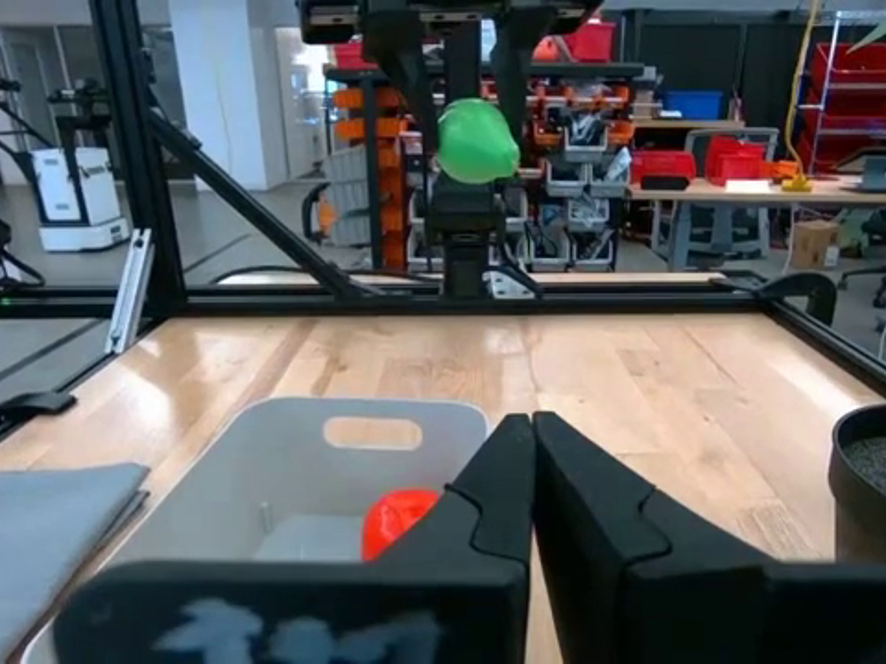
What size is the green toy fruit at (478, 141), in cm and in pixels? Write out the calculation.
Real size ≈ 5.0 cm
Edge pixels: (478, 98), (478, 183)
Apparent size = 183 - 98 = 85 px
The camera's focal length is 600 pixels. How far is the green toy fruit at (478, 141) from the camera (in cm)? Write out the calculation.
Depth = focal length · real size / apparent size = 600 · 5.0 / 85 = 35.3 cm
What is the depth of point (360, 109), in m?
2.402
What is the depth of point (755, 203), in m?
2.094
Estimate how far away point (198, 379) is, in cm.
54.9
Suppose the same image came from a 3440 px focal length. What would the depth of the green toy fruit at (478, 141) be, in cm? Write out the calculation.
Depth = focal length · real size / apparent size = 3440 · 5.0 / 85 = 202.4 cm
